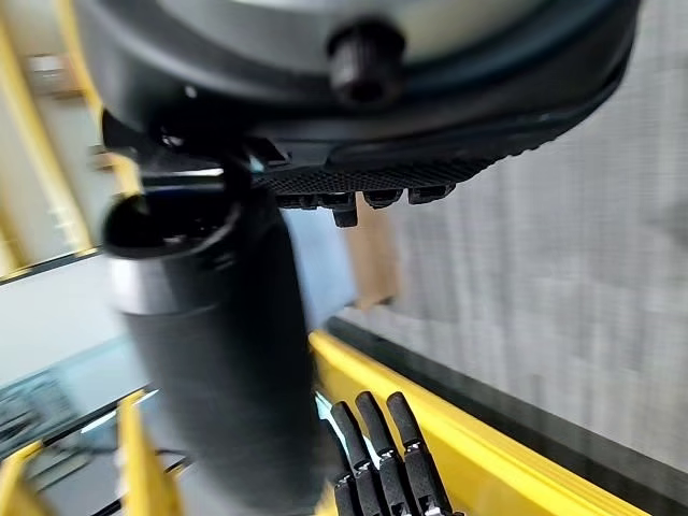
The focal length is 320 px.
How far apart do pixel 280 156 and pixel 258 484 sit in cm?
8.3

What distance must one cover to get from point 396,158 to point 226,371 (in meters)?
0.058

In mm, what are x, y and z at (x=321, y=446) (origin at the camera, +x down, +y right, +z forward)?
(51, -6, 92)

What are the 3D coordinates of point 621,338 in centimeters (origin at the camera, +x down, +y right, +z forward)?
(13.5, 54.6, 62.8)

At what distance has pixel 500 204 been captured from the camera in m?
0.712

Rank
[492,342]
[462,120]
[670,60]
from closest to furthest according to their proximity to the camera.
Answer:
[462,120]
[670,60]
[492,342]

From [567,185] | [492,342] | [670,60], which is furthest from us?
[492,342]

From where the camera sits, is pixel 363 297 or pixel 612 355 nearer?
pixel 612 355

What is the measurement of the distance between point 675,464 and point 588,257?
0.462 m

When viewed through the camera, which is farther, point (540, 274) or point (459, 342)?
point (459, 342)

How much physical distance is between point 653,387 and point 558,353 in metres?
0.167

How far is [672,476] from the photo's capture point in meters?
0.640

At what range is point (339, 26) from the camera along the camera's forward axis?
43 mm

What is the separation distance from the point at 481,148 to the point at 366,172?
2.4 cm

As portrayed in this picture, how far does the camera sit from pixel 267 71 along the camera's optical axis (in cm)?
4.6

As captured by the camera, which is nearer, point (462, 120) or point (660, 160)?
point (462, 120)

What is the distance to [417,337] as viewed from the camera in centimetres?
113.0

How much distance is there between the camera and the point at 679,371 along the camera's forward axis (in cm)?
57.2

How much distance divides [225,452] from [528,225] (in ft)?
2.454

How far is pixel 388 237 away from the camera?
3.419 feet

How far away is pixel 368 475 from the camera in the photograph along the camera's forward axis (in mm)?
236

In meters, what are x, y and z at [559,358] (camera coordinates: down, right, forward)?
(0.206, 0.501, 0.745)

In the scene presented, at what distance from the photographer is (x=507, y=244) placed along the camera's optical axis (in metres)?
0.737
